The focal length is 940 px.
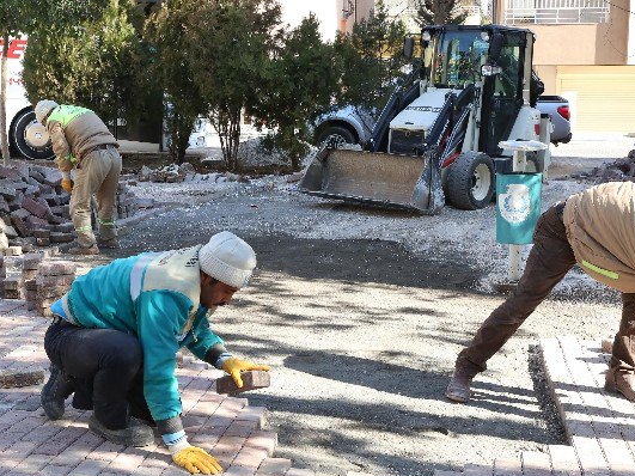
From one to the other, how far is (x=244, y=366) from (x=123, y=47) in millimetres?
12662

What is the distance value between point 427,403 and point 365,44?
1074cm

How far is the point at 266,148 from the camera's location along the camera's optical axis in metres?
16.1

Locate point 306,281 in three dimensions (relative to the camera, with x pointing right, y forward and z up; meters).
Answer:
(-0.10, 8.71, -0.40)

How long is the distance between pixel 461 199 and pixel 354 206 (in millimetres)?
1551

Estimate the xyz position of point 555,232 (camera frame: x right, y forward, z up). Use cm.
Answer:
(130, 515, 3)

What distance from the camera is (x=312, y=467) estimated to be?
15.1 feet

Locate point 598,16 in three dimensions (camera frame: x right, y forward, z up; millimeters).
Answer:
(8517, 28560, 6723)

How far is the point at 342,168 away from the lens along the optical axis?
41.5 ft

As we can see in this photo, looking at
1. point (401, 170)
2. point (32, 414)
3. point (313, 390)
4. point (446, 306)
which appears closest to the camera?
point (32, 414)

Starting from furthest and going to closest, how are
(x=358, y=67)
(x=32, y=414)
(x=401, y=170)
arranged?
(x=358, y=67) > (x=401, y=170) > (x=32, y=414)

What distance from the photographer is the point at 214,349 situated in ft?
15.1

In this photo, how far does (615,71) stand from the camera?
29.4 m

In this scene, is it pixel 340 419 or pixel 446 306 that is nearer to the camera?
pixel 340 419

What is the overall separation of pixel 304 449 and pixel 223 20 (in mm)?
11506

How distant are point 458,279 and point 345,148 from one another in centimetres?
416

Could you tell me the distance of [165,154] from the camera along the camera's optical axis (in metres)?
18.5

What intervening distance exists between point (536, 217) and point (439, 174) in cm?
400

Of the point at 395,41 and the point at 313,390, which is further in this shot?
the point at 395,41

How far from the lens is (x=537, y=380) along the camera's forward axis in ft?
19.4

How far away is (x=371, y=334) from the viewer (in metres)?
7.01

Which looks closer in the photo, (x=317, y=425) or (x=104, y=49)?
(x=317, y=425)

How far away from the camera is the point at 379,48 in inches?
612
